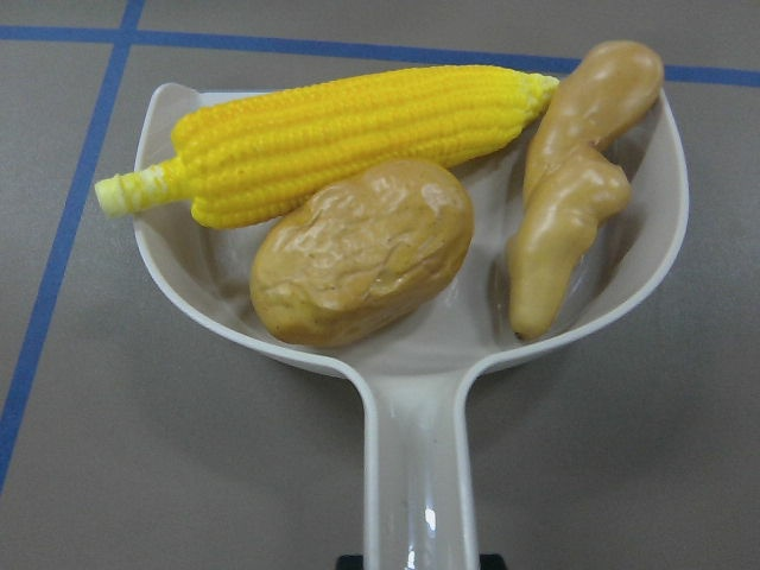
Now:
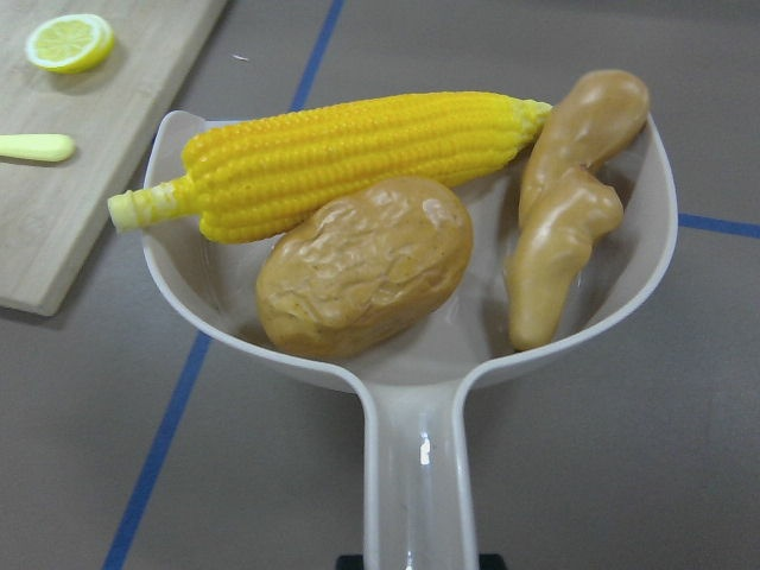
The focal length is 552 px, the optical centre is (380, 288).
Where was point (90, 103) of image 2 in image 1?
out of view
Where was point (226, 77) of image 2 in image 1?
out of view
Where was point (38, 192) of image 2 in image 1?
out of view
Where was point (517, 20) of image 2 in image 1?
out of view
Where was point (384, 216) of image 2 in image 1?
moved
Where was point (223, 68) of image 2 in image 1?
out of view
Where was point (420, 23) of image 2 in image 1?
out of view
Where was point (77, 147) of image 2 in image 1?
out of view
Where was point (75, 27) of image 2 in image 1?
out of view
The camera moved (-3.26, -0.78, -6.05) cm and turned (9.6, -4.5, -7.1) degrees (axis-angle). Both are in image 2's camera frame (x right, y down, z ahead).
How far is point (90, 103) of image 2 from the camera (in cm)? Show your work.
Match in image 1: out of view, so can't triangulate
Estimated depth: about 40.4 cm
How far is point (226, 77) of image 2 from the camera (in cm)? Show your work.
Match in image 1: out of view, so can't triangulate
Estimated depth: about 43.6 cm
